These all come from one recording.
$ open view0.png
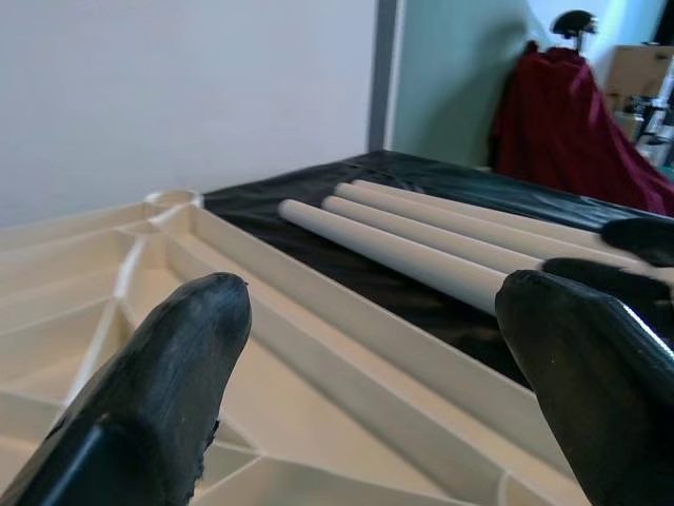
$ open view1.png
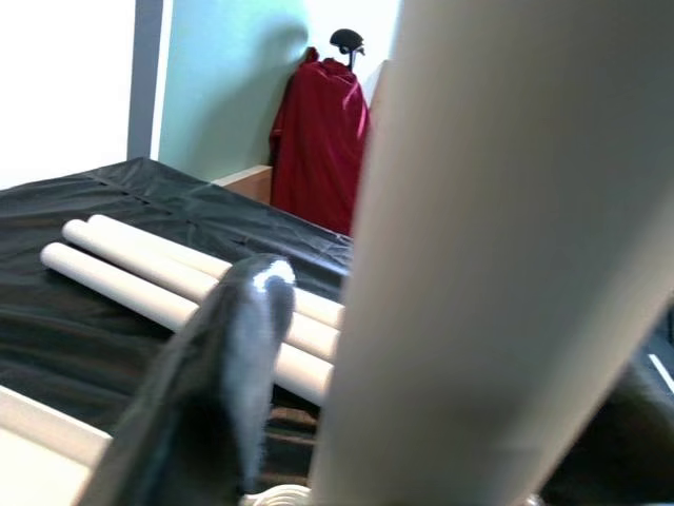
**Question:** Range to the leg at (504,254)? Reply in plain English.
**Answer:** From where the picture was taken, the leg at (504,254) is about 4 cm away.

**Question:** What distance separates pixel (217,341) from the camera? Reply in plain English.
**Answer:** Measured from the camera, pixel (217,341) is 7 cm away.

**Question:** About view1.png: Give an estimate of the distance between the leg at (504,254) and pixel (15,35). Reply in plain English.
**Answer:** Taking depth into account, the leg at (504,254) and pixel (15,35) are 78 cm apart.

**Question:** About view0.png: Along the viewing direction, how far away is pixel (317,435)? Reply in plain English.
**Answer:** The picture puts pixel (317,435) at a depth of 21 cm.

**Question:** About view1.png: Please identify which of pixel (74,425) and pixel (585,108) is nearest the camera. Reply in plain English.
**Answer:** When pixel (74,425) and pixel (585,108) are compared by distance to the camera, the closer is pixel (585,108).

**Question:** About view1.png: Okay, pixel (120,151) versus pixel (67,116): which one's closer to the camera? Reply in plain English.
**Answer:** Checking pixel (120,151) against pixel (67,116), the one with less depth is pixel (67,116).

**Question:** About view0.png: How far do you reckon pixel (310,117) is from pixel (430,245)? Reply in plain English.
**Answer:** Straight-line distance, pixel (310,117) to pixel (430,245): 50 cm.

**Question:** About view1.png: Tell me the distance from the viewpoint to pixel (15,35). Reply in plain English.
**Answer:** The camera's distance to pixel (15,35) comes out to 59 cm.

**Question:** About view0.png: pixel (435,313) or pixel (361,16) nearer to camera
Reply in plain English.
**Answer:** Of pixel (435,313) and pixel (361,16), the camera is closer to pixel (435,313).

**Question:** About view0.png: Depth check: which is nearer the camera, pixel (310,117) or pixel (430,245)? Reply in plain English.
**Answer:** Looking at pixel (310,117) and pixel (430,245), the camera sits closer to pixel (430,245).

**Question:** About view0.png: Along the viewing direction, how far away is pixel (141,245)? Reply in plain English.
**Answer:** Pixel (141,245) is at a depth of 37 cm.

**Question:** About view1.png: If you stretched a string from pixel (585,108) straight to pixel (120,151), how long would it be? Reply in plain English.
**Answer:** Going straight from pixel (585,108) to pixel (120,151) covers 95 cm.

